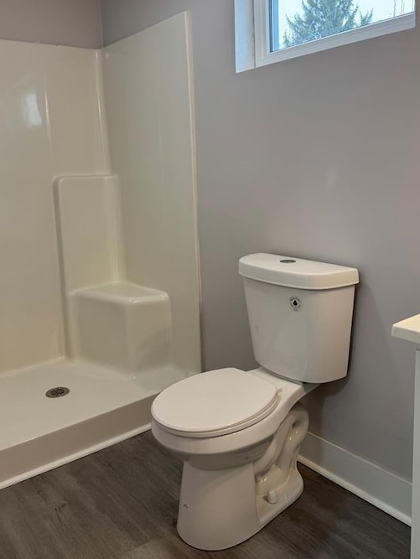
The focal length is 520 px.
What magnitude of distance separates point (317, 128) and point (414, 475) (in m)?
1.11

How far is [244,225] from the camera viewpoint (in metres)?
2.10

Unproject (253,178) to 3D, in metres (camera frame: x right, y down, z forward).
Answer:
(0.17, -0.40, 2.01)

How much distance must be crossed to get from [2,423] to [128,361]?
2.11 feet

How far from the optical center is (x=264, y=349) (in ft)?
6.05

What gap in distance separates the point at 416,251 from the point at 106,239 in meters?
1.78

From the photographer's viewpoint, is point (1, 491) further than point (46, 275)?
No

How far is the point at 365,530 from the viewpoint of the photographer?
168cm

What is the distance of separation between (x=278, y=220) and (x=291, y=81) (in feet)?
1.64

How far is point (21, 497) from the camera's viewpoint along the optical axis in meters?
1.88

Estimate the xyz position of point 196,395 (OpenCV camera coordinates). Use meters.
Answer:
(-0.04, 0.37, 1.65)

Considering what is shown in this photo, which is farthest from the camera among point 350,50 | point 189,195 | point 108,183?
point 108,183

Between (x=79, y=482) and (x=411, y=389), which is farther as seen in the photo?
(x=79, y=482)

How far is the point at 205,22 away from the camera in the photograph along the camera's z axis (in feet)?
6.76

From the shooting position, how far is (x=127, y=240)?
2.84m

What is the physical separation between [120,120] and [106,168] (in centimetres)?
29

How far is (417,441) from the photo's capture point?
3.72ft

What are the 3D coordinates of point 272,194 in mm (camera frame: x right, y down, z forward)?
(238, -322, 1950)

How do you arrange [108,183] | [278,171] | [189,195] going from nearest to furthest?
1. [278,171]
2. [189,195]
3. [108,183]

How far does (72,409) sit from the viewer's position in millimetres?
2256

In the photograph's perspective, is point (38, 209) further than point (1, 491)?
Yes

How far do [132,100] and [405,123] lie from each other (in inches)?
58.5

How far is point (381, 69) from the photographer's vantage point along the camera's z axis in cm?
152
